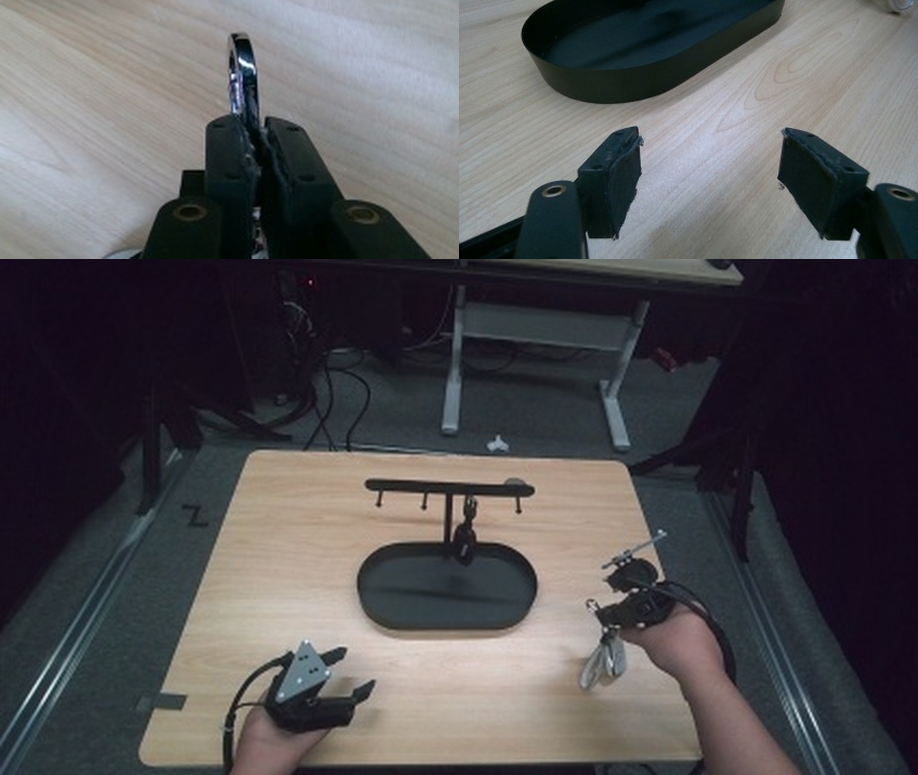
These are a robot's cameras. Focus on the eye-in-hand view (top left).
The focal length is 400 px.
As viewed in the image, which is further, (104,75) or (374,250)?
(104,75)

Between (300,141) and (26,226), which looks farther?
(26,226)

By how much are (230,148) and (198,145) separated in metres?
0.088

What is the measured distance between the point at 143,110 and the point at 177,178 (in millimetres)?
34

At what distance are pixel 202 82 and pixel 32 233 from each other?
0.343ft

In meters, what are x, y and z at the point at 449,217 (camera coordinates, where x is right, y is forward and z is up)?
(0.097, 0.180, -0.039)

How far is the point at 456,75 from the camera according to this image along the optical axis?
0.182 meters

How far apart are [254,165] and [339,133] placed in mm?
96

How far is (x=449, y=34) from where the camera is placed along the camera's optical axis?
0.183 m

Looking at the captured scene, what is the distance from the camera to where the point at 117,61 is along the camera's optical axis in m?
0.183

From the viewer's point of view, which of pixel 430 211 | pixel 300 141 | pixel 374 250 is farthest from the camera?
pixel 430 211

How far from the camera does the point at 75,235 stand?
18.1 cm

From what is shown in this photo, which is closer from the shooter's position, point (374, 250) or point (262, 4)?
point (374, 250)

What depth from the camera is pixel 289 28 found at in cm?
18.3

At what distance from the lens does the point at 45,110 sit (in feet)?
0.599

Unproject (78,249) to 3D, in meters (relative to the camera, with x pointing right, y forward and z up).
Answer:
(-0.069, 0.181, -0.055)

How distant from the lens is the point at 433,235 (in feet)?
0.589

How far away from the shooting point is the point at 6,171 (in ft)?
0.597

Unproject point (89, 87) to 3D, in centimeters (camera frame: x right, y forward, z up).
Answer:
(-6.4, 18.3, 1.9)

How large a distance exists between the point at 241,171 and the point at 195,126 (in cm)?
9.9

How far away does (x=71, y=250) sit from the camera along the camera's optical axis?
181mm

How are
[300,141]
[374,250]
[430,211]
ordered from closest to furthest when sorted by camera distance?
1. [374,250]
2. [300,141]
3. [430,211]

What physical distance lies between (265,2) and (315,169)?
11.9cm
